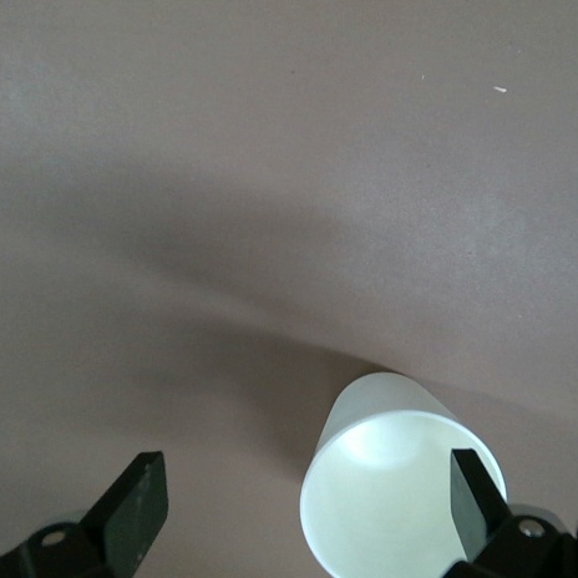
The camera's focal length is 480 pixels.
If I wanted my jaws lined up with the cup at column 393, row 480, how far would I slide sideways? Answer in cm. right: 3.9
How far ahead along the tool axis is the cup at column 393, row 480 from the TCP? Answer in cm. 7.4
How far vertically does the cup at column 393, row 480 sit from the gripper's forward line, in the gripper's own frame? Answer in cm. down: 5.0
